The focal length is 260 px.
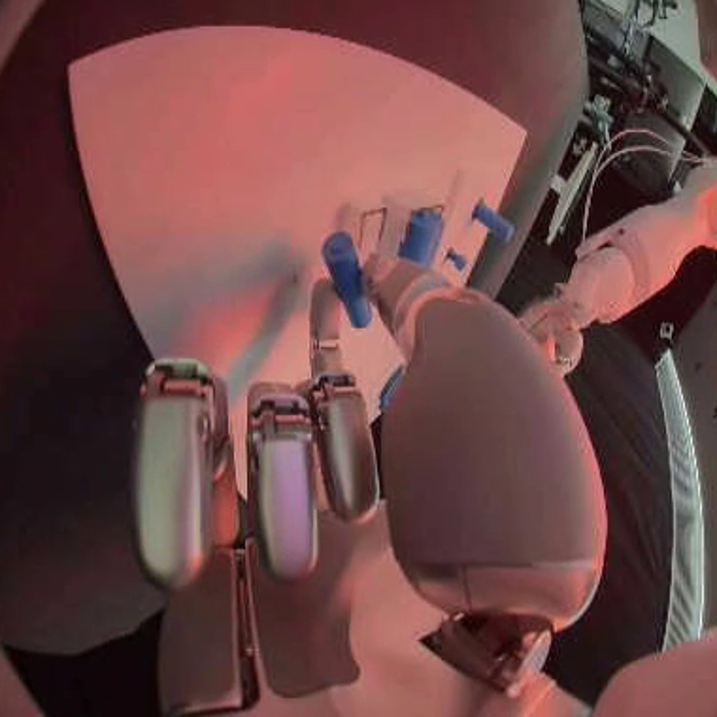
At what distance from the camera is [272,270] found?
0.411 feet

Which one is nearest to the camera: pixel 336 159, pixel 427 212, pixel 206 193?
pixel 206 193

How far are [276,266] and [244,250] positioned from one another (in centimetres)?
2.1

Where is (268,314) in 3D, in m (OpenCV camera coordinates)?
(-0.051, -0.020, 0.139)

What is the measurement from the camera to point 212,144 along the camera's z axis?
0.239 ft

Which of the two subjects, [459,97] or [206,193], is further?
[459,97]

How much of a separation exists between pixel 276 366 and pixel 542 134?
465mm

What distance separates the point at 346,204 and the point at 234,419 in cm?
13.3

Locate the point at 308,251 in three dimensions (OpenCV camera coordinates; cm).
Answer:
(-2.8, -4.7, 13.5)

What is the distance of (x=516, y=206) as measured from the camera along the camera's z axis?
1.201ft

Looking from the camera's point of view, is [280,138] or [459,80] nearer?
[280,138]

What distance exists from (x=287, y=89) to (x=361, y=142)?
4.8 centimetres

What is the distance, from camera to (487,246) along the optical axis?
0.37 m

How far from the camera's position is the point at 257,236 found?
4.29 inches

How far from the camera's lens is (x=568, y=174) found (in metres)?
1.06

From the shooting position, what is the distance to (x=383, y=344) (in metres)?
0.28

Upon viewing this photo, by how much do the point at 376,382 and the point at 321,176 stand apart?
243 millimetres

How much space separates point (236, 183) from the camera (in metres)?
0.09

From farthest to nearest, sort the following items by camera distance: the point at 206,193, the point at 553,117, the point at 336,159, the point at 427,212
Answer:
1. the point at 553,117
2. the point at 427,212
3. the point at 336,159
4. the point at 206,193

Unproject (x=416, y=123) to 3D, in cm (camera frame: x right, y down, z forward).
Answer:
(3.4, -11.8, 13.0)

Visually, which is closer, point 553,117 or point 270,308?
point 270,308

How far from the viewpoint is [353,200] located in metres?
0.14

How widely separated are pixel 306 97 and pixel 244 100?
28mm
